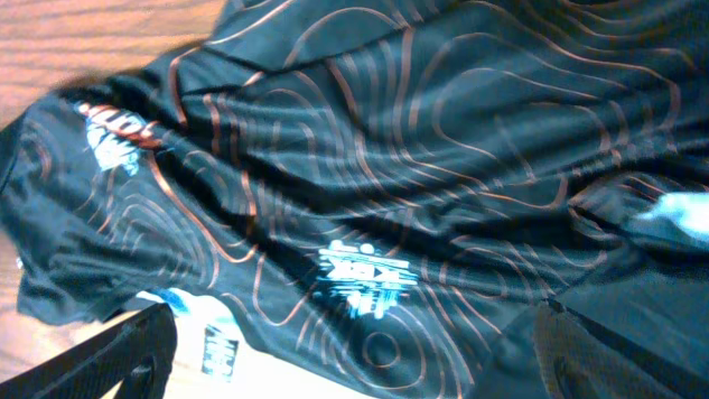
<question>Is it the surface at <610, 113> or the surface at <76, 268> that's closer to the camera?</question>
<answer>The closer one is the surface at <610, 113>.</answer>
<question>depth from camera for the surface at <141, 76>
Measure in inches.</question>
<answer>Estimated at 10.9 inches.</answer>
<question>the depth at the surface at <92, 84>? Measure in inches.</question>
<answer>Roughly 11.2 inches from the viewpoint.</answer>
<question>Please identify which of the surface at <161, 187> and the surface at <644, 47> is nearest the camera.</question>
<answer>The surface at <644, 47> sits closer.</answer>
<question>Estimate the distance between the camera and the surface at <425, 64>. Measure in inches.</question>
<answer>9.3 inches, roughly.</answer>
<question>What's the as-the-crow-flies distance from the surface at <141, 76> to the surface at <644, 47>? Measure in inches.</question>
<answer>Estimated: 13.3 inches.</answer>
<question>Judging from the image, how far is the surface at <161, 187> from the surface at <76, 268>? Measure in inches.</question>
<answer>Best guess: 4.8 inches.</answer>
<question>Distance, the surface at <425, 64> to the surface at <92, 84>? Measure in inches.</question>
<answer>Close to 10.2 inches.</answer>
